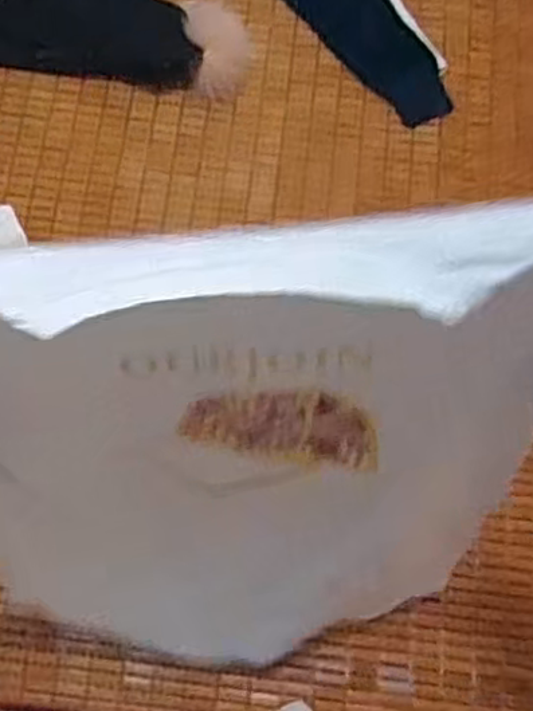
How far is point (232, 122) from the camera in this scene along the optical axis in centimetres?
109.3

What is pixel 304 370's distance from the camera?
0.520 meters

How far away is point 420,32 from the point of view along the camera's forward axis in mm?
1157

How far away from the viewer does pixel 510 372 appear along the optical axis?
1.719 feet

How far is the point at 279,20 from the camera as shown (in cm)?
115.6

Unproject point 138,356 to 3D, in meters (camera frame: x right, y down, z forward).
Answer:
(-0.076, 0.002, 0.505)

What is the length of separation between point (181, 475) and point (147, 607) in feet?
0.536

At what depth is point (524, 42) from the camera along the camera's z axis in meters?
1.173

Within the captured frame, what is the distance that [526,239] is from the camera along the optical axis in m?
0.397

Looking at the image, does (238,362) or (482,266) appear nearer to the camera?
(482,266)

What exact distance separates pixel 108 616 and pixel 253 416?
30.1 cm

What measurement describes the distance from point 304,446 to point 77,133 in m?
0.651

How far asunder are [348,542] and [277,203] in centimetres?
48.1

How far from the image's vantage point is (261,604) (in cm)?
75.0

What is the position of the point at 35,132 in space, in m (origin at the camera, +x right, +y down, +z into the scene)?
(-0.290, -0.276, 1.087)

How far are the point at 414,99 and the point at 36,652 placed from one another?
80.8 cm

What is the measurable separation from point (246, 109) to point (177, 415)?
0.635 m

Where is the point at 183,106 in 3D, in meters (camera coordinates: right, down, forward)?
(-0.106, -0.308, 1.101)

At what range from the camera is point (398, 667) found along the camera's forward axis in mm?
865
